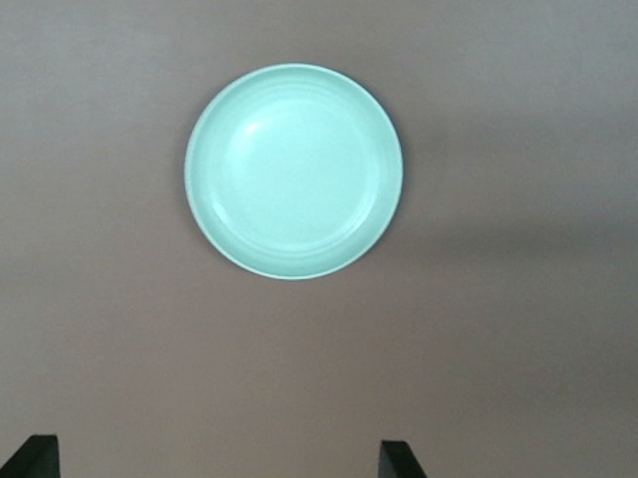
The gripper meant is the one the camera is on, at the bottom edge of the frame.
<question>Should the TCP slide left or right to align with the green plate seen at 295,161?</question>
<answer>Right.</answer>
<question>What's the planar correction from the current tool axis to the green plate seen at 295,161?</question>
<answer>0.049 m to the right, 0.127 m up.</answer>
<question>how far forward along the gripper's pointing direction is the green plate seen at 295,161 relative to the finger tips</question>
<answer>0.372 m.</answer>
